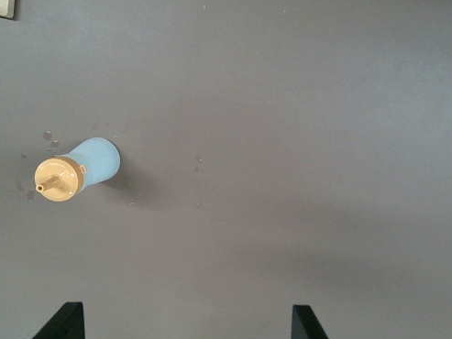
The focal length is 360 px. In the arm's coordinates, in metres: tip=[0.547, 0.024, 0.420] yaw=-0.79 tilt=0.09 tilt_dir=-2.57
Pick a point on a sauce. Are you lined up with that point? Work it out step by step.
Sauce: at (76, 173)
Spot straight below the gripper: (209, 167)
Error right in the image ≈ -0.154 m
Error up in the image ≈ 0.019 m
Image right, in the arm's axes = (cos(yaw), sin(yaw)) = (cos(-0.79), sin(-0.79)) = (0.704, -0.710)
Image up, in the arm's axes = (-sin(yaw), cos(yaw)) = (0.710, 0.704)
Move = error right × image right + error up × image up = -0.154 × (0.704, -0.710) + 0.019 × (0.710, 0.704) = (-0.095, 0.123) m
New position = tip + move = (0.547, 0.024) + (-0.095, 0.123) = (0.452, 0.147) m
Length of the move = √((-0.095)² + 0.123²) = 0.155 m
Lined up (within 0.02 m)? 0.155 ≥ 0.02, so no
